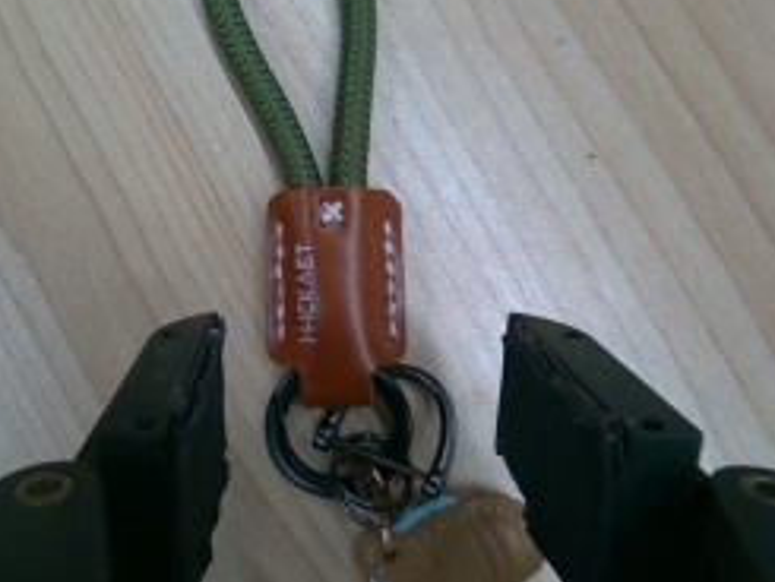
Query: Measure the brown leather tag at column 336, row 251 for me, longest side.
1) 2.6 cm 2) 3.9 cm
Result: 2
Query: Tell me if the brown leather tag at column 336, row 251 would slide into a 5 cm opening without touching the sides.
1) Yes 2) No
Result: 1
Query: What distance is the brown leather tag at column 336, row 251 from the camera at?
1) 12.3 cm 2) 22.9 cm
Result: 1
